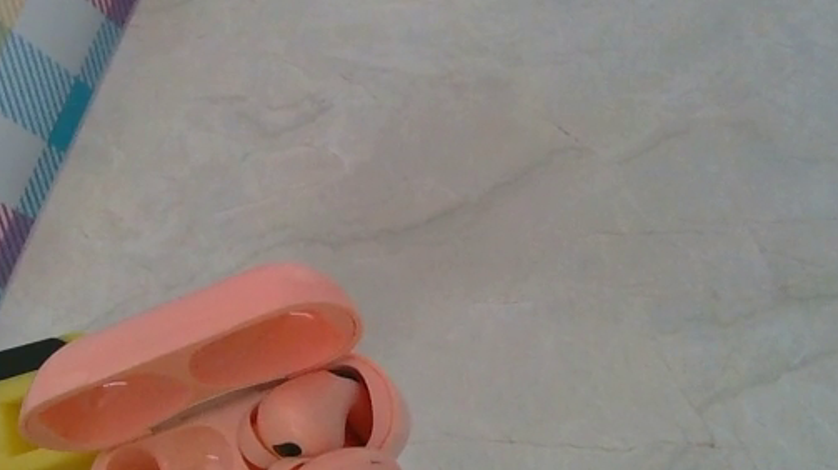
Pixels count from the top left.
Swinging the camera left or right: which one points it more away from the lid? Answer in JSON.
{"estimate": "right"}
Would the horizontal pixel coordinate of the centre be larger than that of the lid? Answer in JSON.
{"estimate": "yes"}
